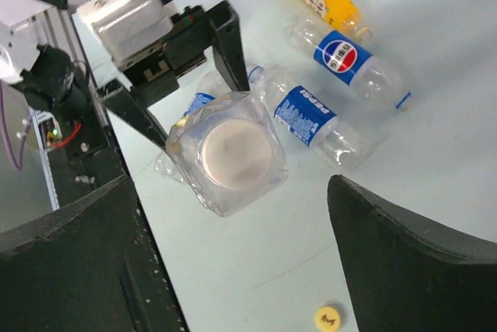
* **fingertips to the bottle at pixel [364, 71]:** 44.5 cm.
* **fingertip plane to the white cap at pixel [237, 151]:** 3.2 cm.
